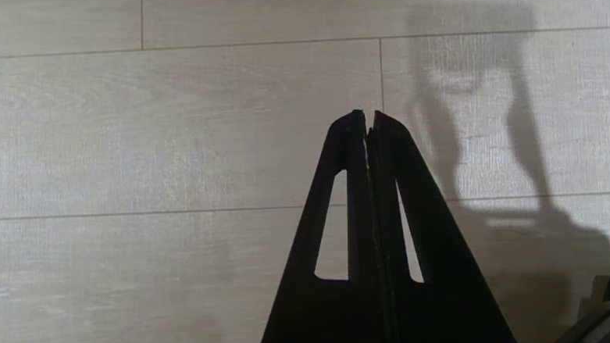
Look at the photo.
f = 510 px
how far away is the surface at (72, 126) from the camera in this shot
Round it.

~0.62 m

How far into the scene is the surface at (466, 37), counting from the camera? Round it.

~0.60 m

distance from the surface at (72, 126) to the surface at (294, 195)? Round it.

~0.28 m

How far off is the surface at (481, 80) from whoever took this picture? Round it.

~0.59 m

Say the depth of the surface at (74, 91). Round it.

~0.62 m

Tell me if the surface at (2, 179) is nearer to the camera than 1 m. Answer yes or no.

yes

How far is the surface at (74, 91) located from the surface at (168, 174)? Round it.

~0.16 m

